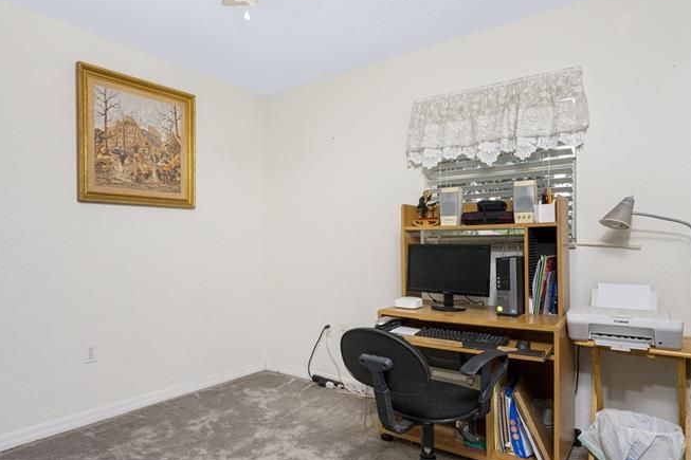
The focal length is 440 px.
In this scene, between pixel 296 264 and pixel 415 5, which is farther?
pixel 296 264

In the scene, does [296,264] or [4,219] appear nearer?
[4,219]

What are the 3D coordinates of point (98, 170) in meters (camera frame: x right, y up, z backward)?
(-1.71, 0.41, -2.91)

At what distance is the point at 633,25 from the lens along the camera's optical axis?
2587mm

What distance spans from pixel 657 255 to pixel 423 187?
1.44 meters

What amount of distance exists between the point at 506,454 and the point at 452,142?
76.5 inches

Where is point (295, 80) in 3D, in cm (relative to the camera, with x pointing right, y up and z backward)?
(-46, 132, -389)

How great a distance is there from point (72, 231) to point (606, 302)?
3.27 metres

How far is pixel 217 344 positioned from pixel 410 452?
192 cm

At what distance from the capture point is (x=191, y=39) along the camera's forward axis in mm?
3049

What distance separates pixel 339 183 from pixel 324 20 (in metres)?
1.29

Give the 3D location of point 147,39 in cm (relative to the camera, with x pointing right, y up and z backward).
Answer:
(-141, 135, -304)

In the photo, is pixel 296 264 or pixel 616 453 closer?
pixel 616 453

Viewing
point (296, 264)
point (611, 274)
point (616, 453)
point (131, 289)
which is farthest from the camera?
point (296, 264)

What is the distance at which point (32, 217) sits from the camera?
2584 millimetres

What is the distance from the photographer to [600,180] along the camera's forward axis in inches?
104

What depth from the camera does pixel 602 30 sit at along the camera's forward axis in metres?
2.66

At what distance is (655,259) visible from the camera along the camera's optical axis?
2482mm

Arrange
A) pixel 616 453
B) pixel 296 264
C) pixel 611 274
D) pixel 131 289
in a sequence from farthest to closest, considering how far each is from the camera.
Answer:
pixel 296 264 > pixel 131 289 > pixel 611 274 > pixel 616 453

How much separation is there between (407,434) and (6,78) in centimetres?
319

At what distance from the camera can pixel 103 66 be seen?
117 inches

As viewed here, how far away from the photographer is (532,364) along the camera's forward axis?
8.74ft

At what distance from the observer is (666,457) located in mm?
2100
